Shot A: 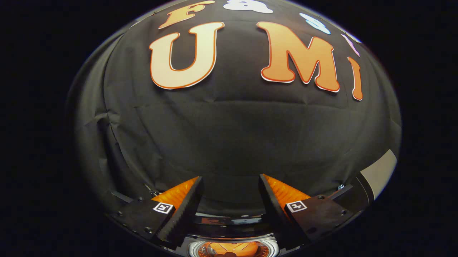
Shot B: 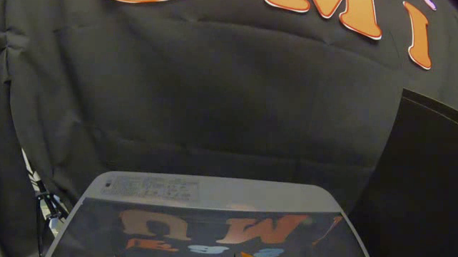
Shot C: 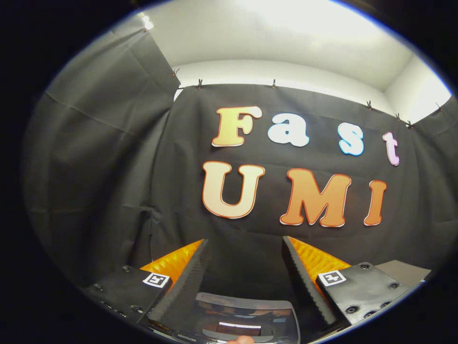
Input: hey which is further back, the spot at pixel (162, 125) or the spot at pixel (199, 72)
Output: the spot at pixel (199, 72)
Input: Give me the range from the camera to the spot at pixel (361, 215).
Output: about 582 mm
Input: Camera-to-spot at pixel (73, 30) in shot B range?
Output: about 478 mm
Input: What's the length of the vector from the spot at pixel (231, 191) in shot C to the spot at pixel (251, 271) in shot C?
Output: about 523 mm
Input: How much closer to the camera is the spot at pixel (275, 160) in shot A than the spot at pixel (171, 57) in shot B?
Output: 83 mm
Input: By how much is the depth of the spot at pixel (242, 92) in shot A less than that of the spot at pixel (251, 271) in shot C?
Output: 292 mm
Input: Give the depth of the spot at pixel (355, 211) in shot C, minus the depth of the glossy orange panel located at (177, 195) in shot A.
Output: 508 mm
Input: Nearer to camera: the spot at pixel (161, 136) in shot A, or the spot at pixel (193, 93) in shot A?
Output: the spot at pixel (193, 93) in shot A
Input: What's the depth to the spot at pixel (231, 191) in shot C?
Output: about 771 mm
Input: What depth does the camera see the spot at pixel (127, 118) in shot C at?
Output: about 633 mm
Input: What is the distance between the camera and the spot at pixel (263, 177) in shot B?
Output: about 678 mm
